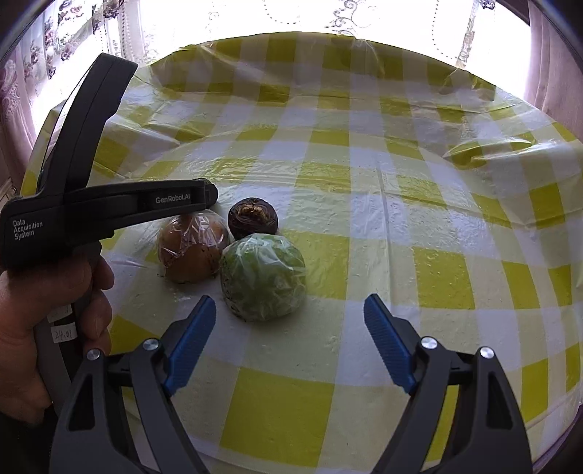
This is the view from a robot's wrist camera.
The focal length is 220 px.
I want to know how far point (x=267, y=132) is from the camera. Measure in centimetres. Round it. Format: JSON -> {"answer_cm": 32}
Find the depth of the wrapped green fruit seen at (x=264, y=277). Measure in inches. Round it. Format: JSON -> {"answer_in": 5}
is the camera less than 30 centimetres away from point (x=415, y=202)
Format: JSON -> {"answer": true}
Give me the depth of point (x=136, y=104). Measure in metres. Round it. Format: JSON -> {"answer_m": 0.30}
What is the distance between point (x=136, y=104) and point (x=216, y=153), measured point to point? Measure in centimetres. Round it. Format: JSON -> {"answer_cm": 24}
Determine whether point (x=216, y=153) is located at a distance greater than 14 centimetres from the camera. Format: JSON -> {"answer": true}
